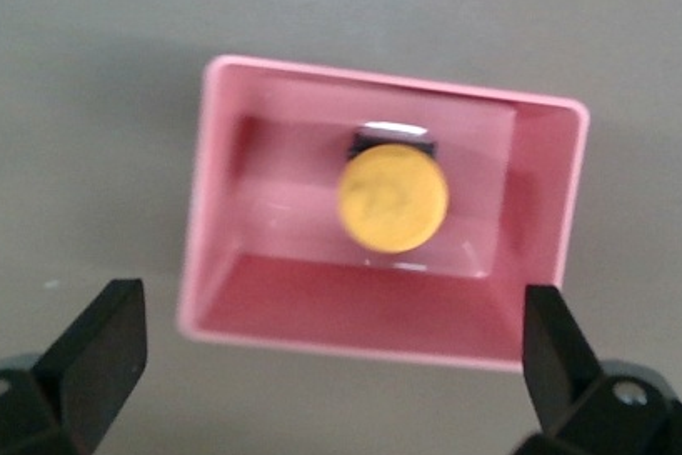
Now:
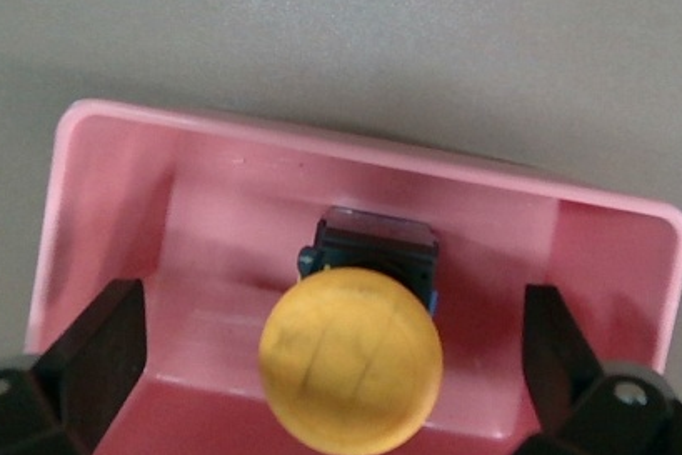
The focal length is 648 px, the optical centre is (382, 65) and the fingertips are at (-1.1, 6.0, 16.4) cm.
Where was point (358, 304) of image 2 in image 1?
[396, 163]
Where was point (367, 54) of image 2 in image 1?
[380, 20]
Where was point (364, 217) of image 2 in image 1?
[384, 131]
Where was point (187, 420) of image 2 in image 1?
[273, 274]
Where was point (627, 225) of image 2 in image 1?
[553, 118]
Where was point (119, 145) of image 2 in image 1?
[233, 85]
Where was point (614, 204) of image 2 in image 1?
[541, 101]
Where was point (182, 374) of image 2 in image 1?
[264, 247]
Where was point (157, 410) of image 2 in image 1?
[252, 269]
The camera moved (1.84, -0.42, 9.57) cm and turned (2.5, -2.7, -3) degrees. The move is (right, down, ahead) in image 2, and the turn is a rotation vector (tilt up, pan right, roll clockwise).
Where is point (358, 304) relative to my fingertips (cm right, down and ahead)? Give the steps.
Same point in image 1: (396, 163)
Lens distortion: small
With the camera's turn undone = (396, 163) rotated by (-2.5, 2.7, 3) degrees = (421, 194)
Shift in y = 194 − 304 = -110 px
Pixels from centre = 194 − 65 = 129 px
Depth = (focal length × move down − pixels from centre × move ahead) ÷ shift = (648 × (-0.42) − 129 × 9.57) ÷ (-110) = (-272.16 − 1234.53) ÷ (-110) = -1506.69 ÷ (-110) = 13.7 cm
Right of the camera = (x − centre x) × depth ÷ focal length = (358 − 382) × 13.7 ÷ 648 = -0.5 cm
Down from the camera = (y − centre y) × depth ÷ focal length = (304 − 65) × 13.7 ÷ 648 = 5.1 cm
Offset = (right, down, depth) − fingertips = (-0.5, 5.1, 13.7) − (-1.1, 6.0, 16.4) = (0.6, -0.9, -2.7) cm
Between the fingers? maybe
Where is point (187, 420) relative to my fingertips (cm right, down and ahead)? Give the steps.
Same point in image 1: (273, 274)
Lens distortion: small
With the camera's turn undone = (273, 274) rotated by (-2.5, 2.7, 3) degrees = (291, 299)
Shift in y = 299 − 420 = -121 px
Pixels from centre = 299 − 65 = 234 px
Depth = (focal length × move down − pixels from centre × move ahead) ÷ shift = (648 × (-0.42) − 234 × 9.57) ÷ (-121) = (-272.16 − 2239.38) ÷ (-121) = -2511.54 ÷ (-121) = 20.8 cm
Right of the camera ≈ -6.3 cm
Down from the camera ≈ 11.6 cm
Offset = (right, down, depth) − fingertips = (-6.3, 11.6, 20.8) − (-1.1, 6.0, 16.4) = (-5.2, 5.6, 4.4) cm
Between the fingers? no
